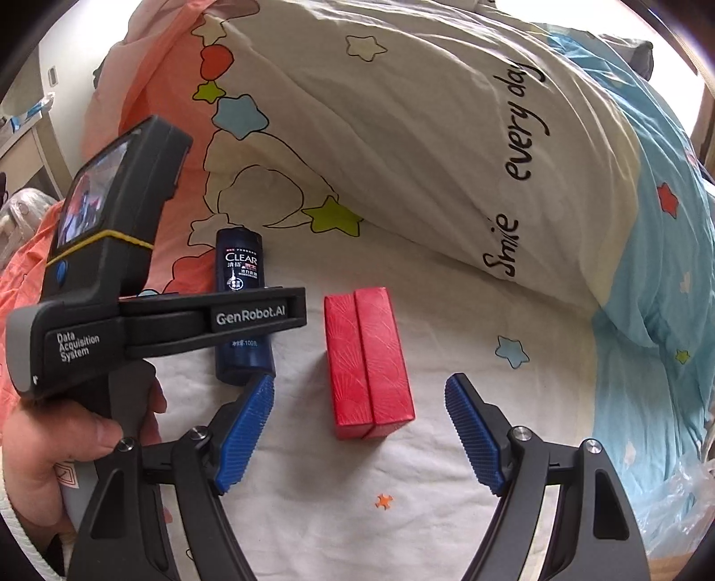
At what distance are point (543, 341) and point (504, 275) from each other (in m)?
0.072

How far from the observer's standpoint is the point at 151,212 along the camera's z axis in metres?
0.076

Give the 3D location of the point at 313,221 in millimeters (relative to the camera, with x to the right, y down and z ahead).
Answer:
(-46, -86, 268)

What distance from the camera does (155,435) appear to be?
3.73 inches

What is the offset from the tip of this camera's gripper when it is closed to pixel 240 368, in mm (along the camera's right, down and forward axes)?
(-73, 2, 26)

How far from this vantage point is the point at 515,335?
21.2 cm

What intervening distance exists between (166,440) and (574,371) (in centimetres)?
34.7

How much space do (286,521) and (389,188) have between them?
0.830 feet

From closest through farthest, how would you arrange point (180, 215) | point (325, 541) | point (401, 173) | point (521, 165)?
point (325, 541) < point (521, 165) < point (401, 173) < point (180, 215)

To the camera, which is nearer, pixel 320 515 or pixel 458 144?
pixel 320 515

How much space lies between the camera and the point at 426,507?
0.139m

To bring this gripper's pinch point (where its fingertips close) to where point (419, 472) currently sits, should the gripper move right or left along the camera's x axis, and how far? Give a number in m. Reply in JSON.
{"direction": "right", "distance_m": 0.039}

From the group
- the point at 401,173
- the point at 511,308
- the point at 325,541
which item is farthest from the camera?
the point at 511,308

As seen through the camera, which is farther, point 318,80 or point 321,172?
point 321,172

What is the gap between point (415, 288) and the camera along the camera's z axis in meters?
0.231

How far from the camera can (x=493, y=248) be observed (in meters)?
0.209

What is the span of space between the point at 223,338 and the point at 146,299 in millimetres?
34

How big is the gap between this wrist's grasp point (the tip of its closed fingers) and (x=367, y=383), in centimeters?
1.2

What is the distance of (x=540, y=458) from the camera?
60 mm

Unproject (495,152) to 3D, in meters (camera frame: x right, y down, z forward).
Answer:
(0.098, -0.110, 0.156)

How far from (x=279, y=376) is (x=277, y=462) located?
61 millimetres

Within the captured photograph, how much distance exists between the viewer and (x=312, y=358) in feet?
0.627

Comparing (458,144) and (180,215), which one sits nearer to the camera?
(458,144)

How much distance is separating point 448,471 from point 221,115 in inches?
14.77

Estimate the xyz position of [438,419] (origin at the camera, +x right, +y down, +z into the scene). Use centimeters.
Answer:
(5.5, 7.8, 17.3)

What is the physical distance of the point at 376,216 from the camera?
246 millimetres

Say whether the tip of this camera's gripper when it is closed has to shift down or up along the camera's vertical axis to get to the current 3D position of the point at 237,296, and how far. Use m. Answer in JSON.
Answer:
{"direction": "up", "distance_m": 0.040}
